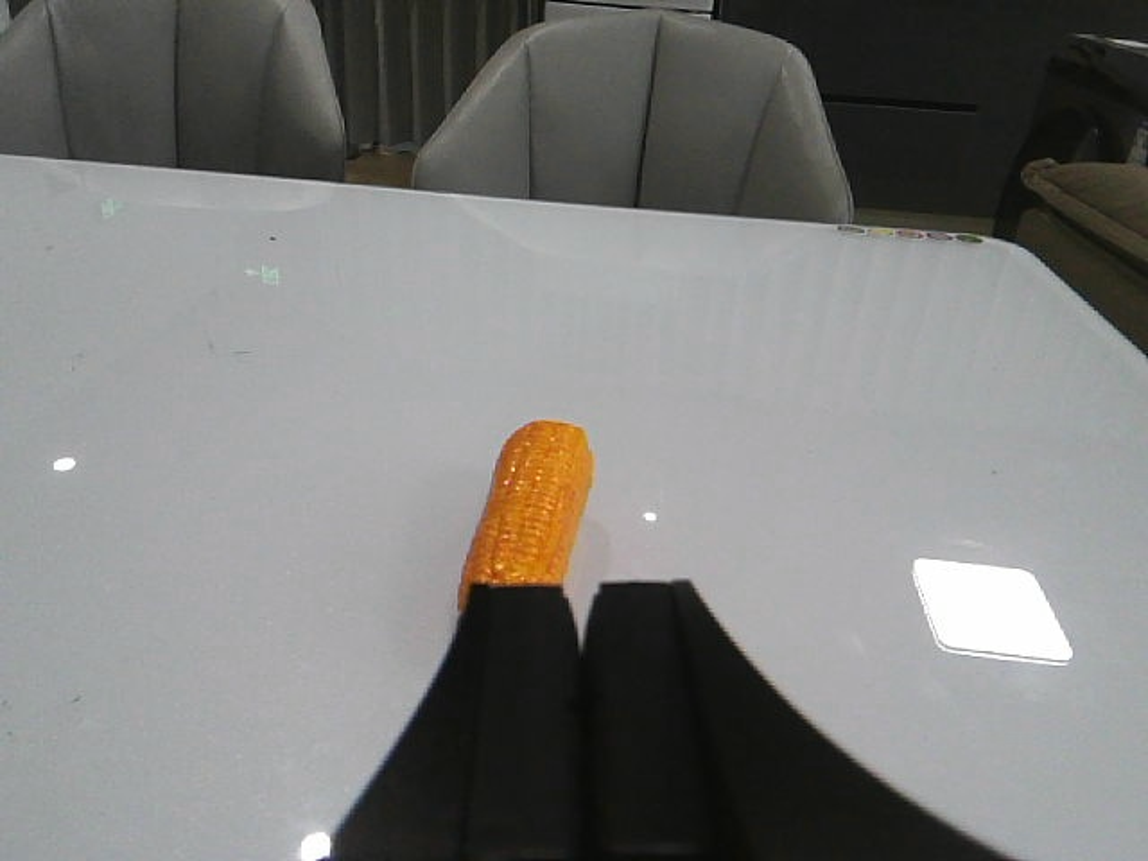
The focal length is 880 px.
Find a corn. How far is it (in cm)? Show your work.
Location: (544, 474)
Endpoints: (487, 507), (576, 533)
Size in pixels = sqrt((576 - 487)^2 + (533 - 507)^2) = 93 px
Actual size ≈ 3.9 cm
Depth = focal length * actual size / size in pixels = 880 * 3.9 / 93 = 36.9 cm
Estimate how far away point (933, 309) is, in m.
0.696
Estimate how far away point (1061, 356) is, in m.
0.629
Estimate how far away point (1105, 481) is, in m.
0.484
